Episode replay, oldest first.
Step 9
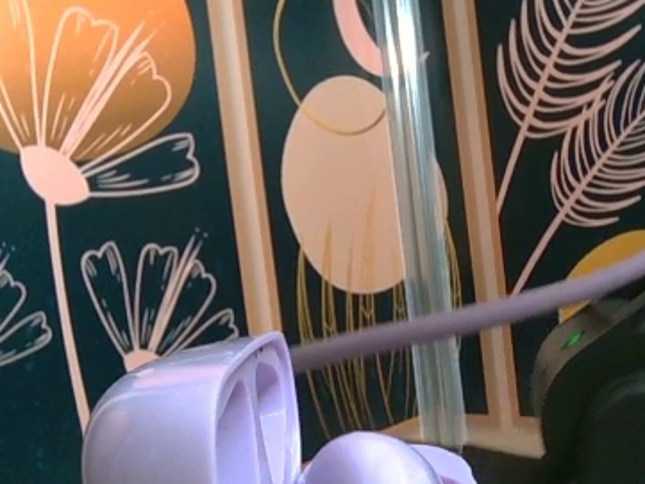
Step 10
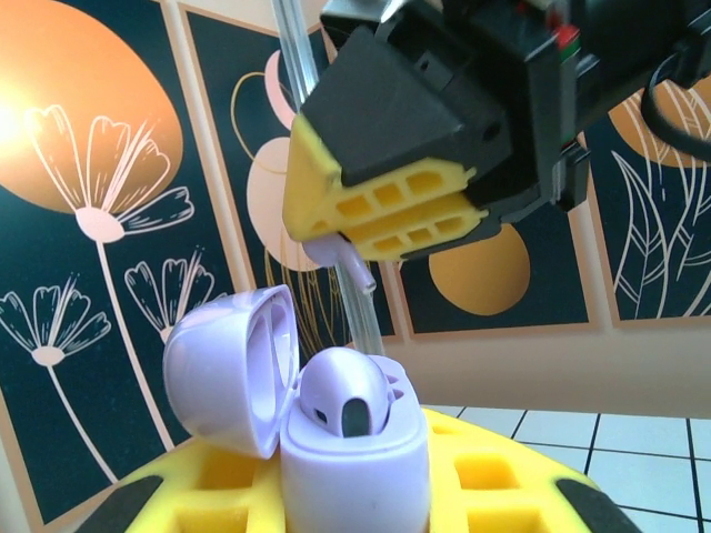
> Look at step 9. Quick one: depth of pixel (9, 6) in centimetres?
The distance between the lens and pixel (9, 6) is 56.4 centimetres.
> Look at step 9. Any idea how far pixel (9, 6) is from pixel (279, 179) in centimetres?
Taking depth into account, pixel (9, 6) and pixel (279, 179) are 28.2 centimetres apart.
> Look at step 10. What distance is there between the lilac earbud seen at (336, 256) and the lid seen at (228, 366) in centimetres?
The straight-line distance between the lilac earbud seen at (336, 256) and the lid seen at (228, 366) is 8.8 centimetres.
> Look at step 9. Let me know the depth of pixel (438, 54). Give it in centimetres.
Looking through the camera, pixel (438, 54) is about 86.3 centimetres away.
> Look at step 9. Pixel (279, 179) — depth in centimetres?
Pixel (279, 179) has a depth from the camera of 74.1 centimetres.
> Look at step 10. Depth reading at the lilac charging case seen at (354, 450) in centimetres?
The camera depth at the lilac charging case seen at (354, 450) is 6.4 centimetres.
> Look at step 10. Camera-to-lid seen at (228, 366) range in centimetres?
The camera is separated from the lid seen at (228, 366) by 6.8 centimetres.
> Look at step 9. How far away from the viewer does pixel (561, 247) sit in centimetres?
The range from the camera to pixel (561, 247) is 76.9 centimetres.
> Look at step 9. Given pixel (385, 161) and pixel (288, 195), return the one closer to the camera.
Between pixel (385, 161) and pixel (288, 195), the lens is nearest to pixel (288, 195).
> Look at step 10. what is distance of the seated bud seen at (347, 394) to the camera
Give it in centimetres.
Looking through the camera, the seated bud seen at (347, 394) is about 6.9 centimetres away.
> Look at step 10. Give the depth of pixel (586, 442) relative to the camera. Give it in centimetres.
Seen from the camera, pixel (586, 442) lies at a depth of 55.6 centimetres.
